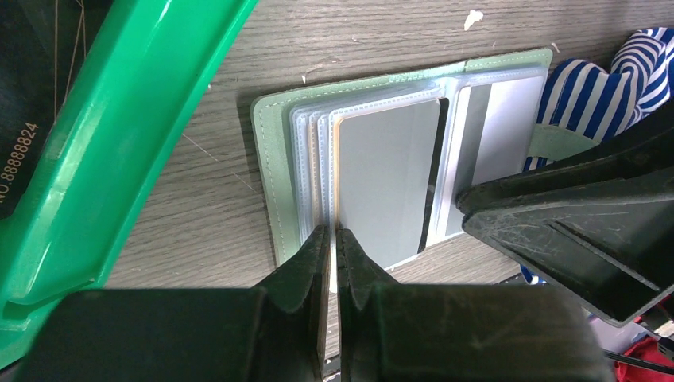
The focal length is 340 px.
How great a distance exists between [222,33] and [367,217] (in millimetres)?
100

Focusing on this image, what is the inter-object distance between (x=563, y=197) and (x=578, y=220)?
0.040 ft

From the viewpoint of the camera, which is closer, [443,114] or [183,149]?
[183,149]

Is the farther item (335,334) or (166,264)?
(335,334)

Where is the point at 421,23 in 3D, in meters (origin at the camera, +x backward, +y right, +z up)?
(-0.140, 0.035, 0.069)

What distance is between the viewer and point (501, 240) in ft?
0.53

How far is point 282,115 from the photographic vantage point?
0.13 meters

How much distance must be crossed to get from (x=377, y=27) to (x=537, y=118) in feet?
0.39

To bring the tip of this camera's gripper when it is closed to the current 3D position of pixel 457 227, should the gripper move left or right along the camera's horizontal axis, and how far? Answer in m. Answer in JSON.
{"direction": "right", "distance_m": 0.071}

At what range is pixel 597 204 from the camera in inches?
5.46

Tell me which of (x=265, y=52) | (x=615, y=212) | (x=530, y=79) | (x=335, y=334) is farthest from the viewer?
(x=335, y=334)

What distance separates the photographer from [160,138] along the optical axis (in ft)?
0.28

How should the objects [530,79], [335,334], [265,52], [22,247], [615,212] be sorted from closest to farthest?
[22,247] < [265,52] < [615,212] < [530,79] < [335,334]

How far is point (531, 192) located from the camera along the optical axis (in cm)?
16.9

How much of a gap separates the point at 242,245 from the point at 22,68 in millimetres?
92

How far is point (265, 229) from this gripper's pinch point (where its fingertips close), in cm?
2.9

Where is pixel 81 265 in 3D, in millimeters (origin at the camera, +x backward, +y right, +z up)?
(-86, -65, -18)

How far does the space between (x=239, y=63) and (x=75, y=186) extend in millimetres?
65

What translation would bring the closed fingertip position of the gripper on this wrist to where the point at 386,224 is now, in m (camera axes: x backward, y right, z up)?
(-0.017, 0.026, 0.003)

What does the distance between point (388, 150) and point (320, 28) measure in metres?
0.05

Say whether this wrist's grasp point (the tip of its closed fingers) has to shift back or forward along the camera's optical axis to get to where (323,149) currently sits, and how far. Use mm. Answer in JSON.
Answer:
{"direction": "back", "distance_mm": 18}

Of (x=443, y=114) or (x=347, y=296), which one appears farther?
(x=443, y=114)

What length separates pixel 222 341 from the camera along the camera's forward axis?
31 millimetres

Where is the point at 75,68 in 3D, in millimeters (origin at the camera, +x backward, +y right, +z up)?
(-87, -67, 32)

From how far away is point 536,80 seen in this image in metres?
0.17

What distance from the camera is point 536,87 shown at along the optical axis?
17.4cm

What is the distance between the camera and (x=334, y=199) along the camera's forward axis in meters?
0.14
